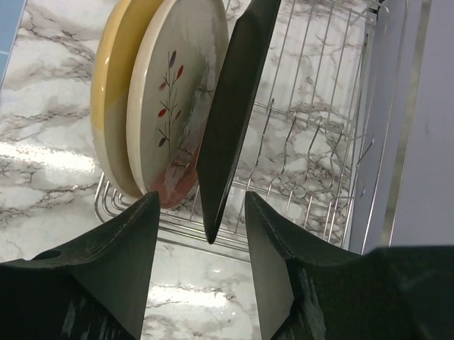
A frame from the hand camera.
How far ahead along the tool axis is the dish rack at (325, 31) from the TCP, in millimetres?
367 mm
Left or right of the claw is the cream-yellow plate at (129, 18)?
left
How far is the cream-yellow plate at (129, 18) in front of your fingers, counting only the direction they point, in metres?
0.115 m
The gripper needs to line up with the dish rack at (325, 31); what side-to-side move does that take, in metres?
0.183 m to the right
